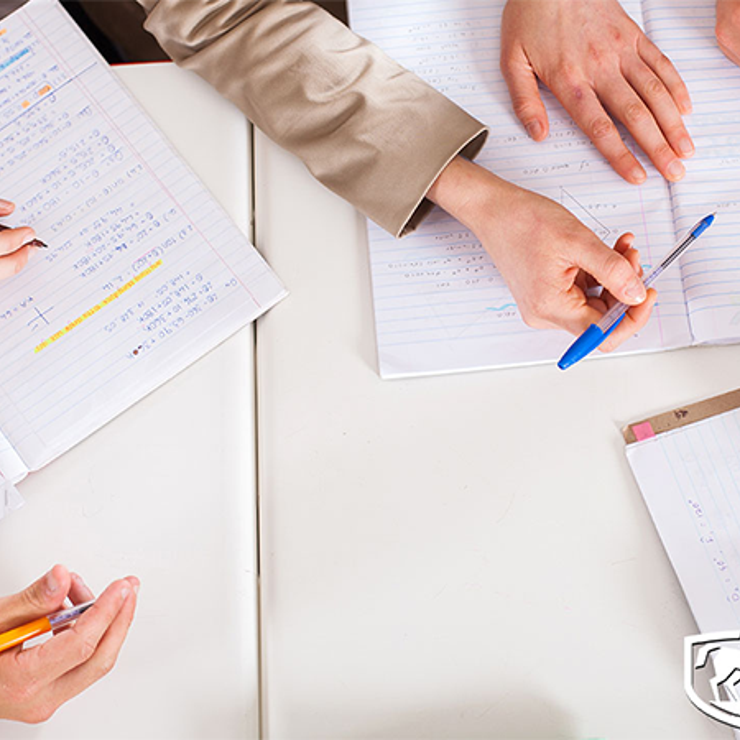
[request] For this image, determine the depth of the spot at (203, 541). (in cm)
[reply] Close to 73.2 centimeters.
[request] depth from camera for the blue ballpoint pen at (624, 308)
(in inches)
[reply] The blue ballpoint pen at (624, 308) sits about 28.5 inches away.
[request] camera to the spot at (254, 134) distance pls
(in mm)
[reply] Around 854 millimeters.
